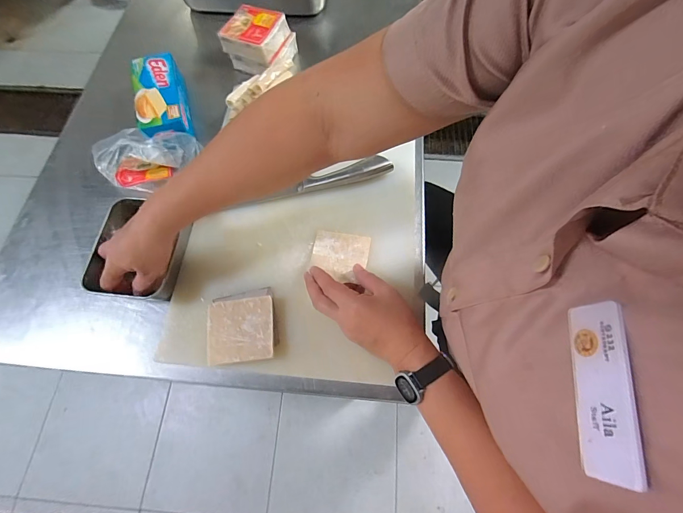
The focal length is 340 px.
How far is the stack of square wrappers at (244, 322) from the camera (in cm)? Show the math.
Edge pixels: (240, 293), (240, 363)
Physical size ≈ 8.4 cm
Size in the image = 363 - 293 = 70 px
Depth = focal length × physical size / size in the image = 340 × 8.4 / 70 = 40.8 cm
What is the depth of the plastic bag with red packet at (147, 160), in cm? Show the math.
Edge pixels: (93, 145), (198, 154)
Physical size ≈ 15.4 cm
Size in the image = √((198 - 93)² + (154 - 145)²) = 105 px
Depth = focal length × physical size / size in the image = 340 × 15.4 / 105 = 49.9 cm
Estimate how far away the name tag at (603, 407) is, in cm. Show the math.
Edge pixels: (590, 304), (616, 486)
Physical size ≈ 8.3 cm
Size in the image = √((616 - 590)² + (486 - 304)²) = 184 px
Depth = focal length × physical size / size in the image = 340 × 8.3 / 184 = 15.3 cm
